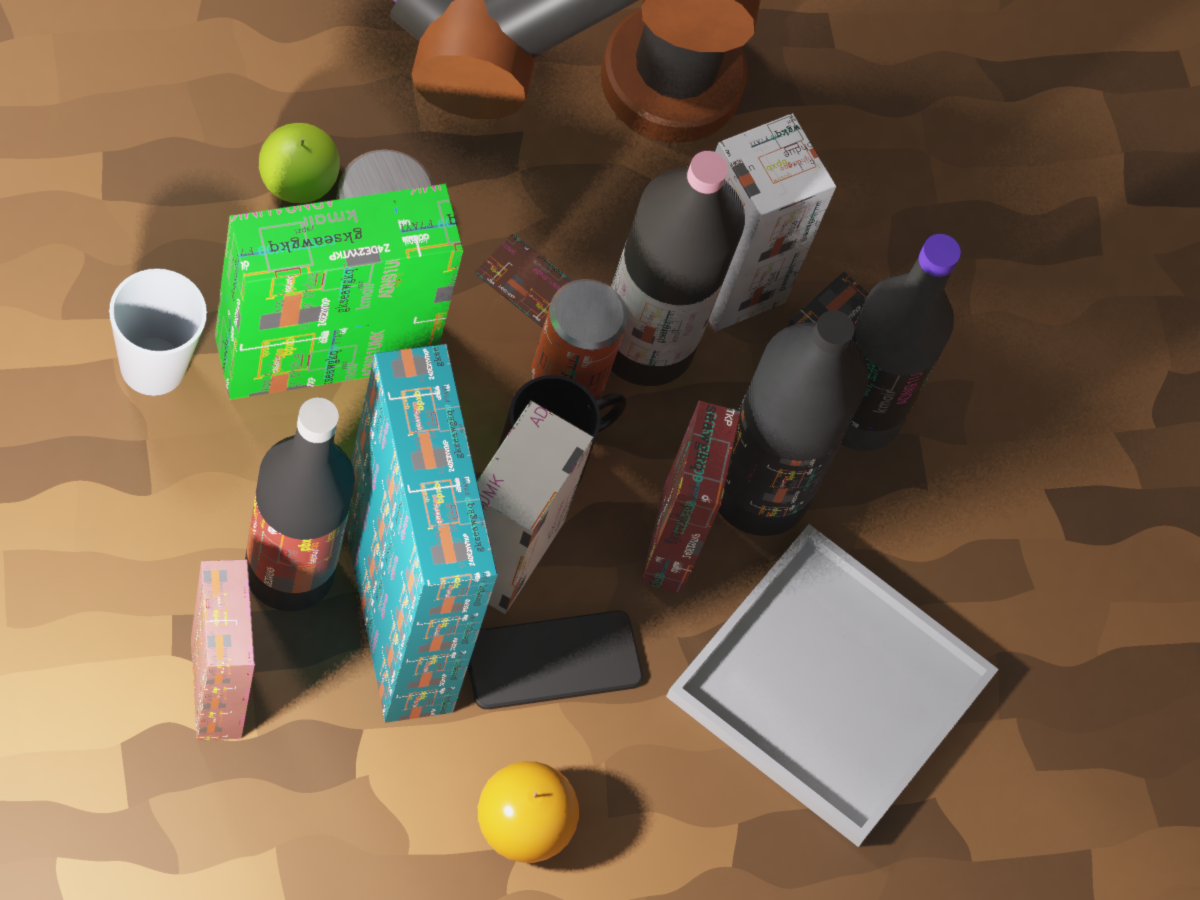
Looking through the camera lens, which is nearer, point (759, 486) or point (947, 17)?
point (759, 486)

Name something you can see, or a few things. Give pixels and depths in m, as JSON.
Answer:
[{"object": "card", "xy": [523, 277], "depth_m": 3.178}, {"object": "bottle", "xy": [902, 342], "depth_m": 2.983}]

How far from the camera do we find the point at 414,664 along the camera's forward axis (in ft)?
9.43

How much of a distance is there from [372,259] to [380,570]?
0.820 feet

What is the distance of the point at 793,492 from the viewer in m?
3.03

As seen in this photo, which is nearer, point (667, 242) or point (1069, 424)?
point (667, 242)

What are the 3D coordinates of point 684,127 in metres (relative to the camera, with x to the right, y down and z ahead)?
(0.075, -0.287, 3.232)

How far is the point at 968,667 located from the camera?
3.08 meters

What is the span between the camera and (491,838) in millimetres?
2911

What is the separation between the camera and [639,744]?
118.58 inches

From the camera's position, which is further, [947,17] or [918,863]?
[947,17]

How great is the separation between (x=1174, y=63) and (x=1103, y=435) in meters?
0.40

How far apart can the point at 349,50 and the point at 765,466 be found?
57.7 centimetres

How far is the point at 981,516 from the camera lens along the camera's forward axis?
10.331 feet

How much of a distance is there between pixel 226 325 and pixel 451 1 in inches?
13.07

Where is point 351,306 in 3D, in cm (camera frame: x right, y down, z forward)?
(-20.4, -11.8, 298.0)

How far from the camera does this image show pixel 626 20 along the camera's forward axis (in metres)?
3.27

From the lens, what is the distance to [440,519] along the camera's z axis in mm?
2745
